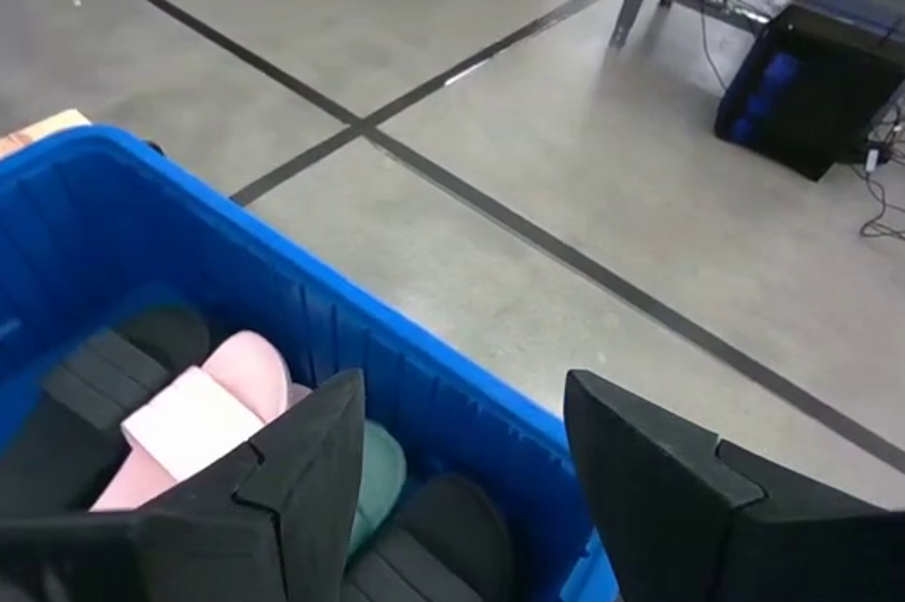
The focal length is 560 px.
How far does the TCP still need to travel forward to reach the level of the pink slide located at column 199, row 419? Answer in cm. 27 centimeters along the approach axis.
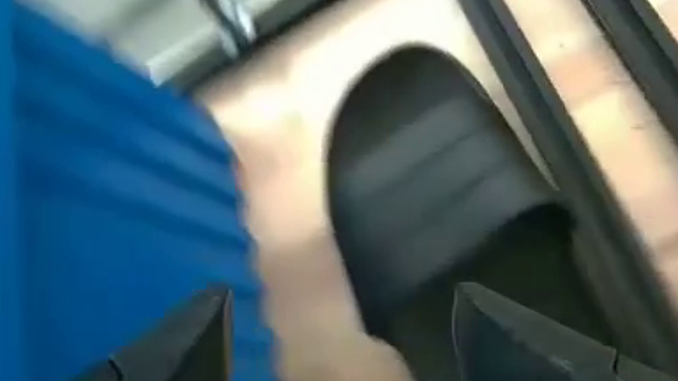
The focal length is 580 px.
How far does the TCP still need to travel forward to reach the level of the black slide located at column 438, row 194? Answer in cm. 15 centimeters along the approach axis.
